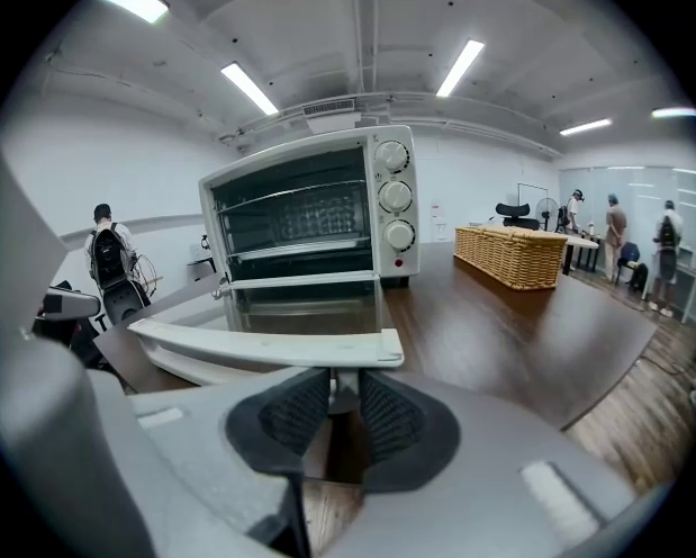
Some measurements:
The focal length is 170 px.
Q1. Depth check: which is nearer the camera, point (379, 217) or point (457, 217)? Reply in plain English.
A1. Point (379, 217) and point (457, 217) differ in depth, and the closer of them is point (379, 217).

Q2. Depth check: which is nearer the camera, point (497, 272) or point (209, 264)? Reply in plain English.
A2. Point (497, 272) and point (209, 264) differ in depth, and the closer of them is point (497, 272).

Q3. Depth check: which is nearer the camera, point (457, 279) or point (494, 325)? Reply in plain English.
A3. Point (457, 279) and point (494, 325) differ in depth, and the closer of them is point (494, 325).

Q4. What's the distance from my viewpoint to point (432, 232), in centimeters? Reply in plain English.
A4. From where the picture was taken, point (432, 232) is about 348.1 centimeters away.

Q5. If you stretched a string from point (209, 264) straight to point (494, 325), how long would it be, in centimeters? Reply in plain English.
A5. The straight-line distance between point (209, 264) and point (494, 325) is 358.6 centimeters.

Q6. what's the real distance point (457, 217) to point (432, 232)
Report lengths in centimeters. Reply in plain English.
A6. Point (432, 232) lies at a distance from point (457, 217) of about 68.1 centimeters.

